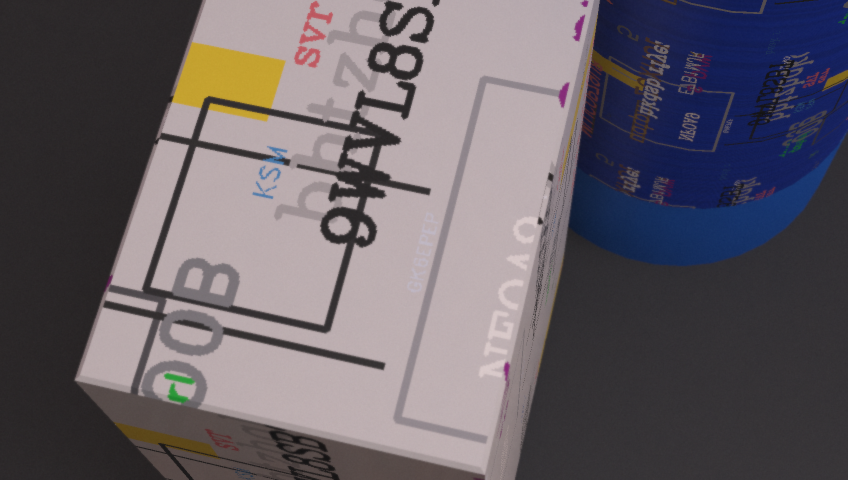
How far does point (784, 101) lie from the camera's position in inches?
12.13

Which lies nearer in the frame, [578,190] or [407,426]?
[407,426]

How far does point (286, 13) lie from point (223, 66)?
0.046ft

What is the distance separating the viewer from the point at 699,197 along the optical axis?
0.35m

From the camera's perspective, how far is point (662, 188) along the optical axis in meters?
0.35

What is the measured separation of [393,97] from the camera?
238mm

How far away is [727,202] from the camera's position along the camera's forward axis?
357 mm

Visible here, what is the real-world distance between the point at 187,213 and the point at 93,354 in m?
0.03

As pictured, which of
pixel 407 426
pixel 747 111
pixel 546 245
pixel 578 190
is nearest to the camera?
pixel 407 426

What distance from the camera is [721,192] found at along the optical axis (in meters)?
0.35

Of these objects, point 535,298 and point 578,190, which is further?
point 578,190

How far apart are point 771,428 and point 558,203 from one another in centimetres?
13.2

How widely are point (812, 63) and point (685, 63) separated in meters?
0.03

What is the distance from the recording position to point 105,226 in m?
0.41

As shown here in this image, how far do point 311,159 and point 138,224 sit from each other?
0.03 meters

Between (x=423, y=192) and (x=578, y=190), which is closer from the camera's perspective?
(x=423, y=192)

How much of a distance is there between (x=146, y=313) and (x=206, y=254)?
0.01 meters

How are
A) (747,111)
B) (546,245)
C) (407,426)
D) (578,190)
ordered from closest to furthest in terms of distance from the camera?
(407,426), (546,245), (747,111), (578,190)

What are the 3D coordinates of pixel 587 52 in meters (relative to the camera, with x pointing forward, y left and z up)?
(0.263, -0.029, 0.033)

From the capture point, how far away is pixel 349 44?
24.2 cm

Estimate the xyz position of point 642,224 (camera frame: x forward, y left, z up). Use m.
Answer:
(0.374, -0.055, 0.004)

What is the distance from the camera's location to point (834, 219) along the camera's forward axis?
400mm

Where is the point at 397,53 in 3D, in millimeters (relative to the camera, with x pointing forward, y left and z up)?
(241, 4, 30)
